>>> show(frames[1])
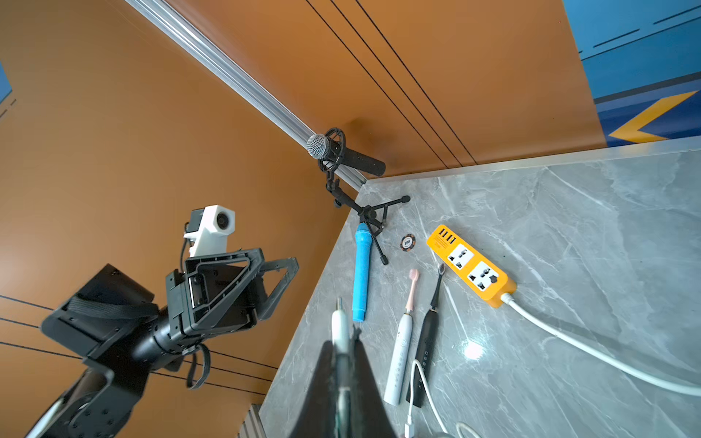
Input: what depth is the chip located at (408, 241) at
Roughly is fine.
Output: 564 mm
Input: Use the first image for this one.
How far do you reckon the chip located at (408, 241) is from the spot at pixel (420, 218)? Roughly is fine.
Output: 60 mm
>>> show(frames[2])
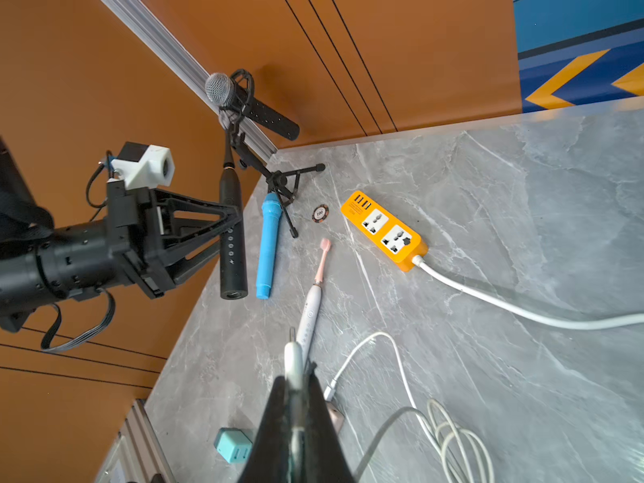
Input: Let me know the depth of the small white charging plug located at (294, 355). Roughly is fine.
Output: 102 mm
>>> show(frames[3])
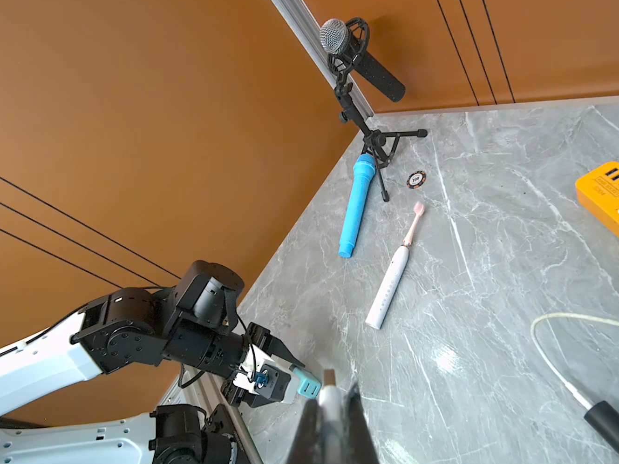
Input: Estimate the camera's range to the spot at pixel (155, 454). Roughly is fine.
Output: 458 mm
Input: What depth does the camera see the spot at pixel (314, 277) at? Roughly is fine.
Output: 659 mm
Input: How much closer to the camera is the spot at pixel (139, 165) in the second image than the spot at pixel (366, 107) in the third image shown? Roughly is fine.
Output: 620 mm
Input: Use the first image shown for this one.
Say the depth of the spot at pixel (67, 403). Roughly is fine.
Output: 247 mm
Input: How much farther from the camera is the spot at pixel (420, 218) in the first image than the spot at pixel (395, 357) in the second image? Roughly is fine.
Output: 205 mm
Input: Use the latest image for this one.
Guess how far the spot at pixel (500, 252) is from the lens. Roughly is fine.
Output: 416 mm
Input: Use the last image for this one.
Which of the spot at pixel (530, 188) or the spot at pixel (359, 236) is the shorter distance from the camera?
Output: the spot at pixel (530, 188)
